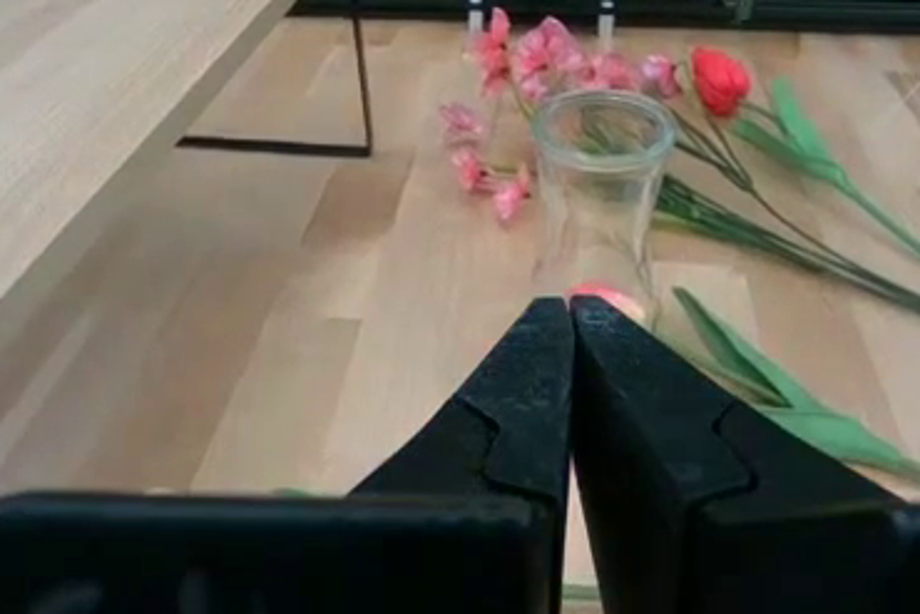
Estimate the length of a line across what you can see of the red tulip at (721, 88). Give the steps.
Actual size ≈ 4.3 cm
Opposite edges: (721, 53), (721, 115)
Size in the image = 115 − 53 = 62 px
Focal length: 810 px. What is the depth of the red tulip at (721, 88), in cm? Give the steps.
Distance = focal length × actual size ÷ size in the image = 810 × 4.3 ÷ 62 = 56.2 cm
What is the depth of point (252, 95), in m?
0.584
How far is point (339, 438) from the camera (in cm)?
33.3
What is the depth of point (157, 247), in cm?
43.9
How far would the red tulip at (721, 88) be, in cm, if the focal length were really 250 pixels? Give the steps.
Distance = focal length × actual size ÷ size in the image = 250 × 4.3 ÷ 62 = 17.3 cm
